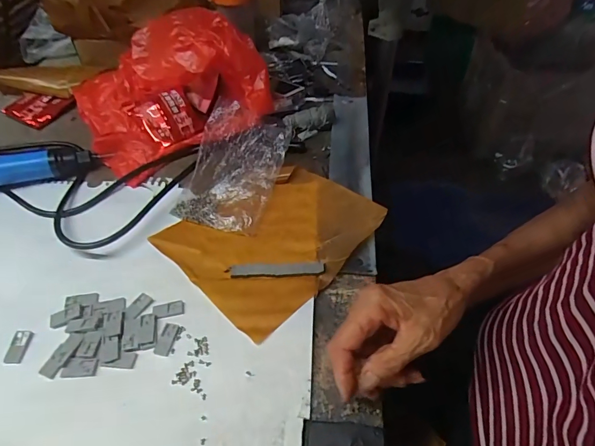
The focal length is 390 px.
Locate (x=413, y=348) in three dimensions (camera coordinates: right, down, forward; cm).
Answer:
(7.8, 8.5, 26.4)

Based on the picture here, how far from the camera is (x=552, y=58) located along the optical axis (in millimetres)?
1619

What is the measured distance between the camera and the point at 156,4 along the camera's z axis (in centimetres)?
68.5

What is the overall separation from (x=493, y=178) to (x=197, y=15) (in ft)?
4.492

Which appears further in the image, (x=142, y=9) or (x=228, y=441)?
(x=142, y=9)

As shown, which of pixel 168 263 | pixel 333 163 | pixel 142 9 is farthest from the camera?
pixel 142 9

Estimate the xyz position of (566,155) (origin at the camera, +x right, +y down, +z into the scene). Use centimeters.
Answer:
(103.1, -25.9, 148.9)

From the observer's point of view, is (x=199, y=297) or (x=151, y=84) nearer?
(x=199, y=297)

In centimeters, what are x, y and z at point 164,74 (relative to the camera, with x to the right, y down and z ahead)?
(-18.1, -20.3, 52.9)

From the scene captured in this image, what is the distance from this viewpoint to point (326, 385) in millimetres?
321

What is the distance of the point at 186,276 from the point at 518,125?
149.2cm

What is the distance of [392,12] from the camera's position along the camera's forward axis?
690 millimetres

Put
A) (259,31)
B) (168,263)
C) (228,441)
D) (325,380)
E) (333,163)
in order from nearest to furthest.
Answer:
(228,441), (325,380), (168,263), (333,163), (259,31)

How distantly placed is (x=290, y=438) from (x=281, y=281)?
0.136 meters

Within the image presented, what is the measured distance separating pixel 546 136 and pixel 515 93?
0.729 ft

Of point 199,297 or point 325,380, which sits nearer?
point 325,380

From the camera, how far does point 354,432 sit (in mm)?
288

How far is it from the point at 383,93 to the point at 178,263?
651 mm

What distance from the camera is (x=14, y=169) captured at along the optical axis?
484 millimetres

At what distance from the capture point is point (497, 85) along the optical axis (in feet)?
4.676

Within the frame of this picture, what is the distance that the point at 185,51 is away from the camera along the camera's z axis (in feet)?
1.674

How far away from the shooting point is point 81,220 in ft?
1.527

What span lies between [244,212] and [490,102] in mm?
1348
